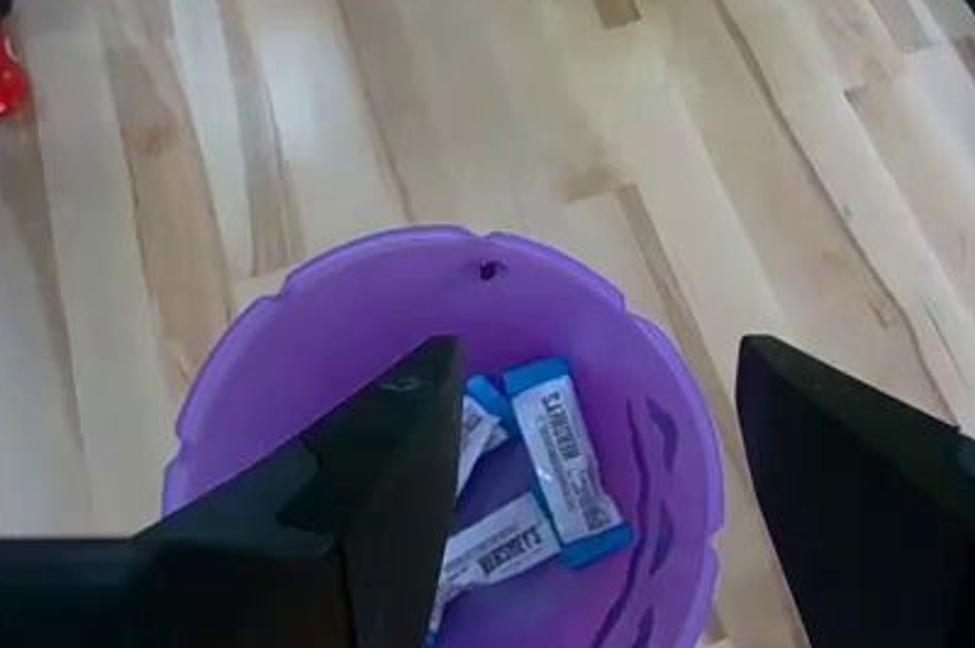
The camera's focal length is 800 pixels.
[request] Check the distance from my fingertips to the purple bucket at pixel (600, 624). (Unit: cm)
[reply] 25.0 centimetres
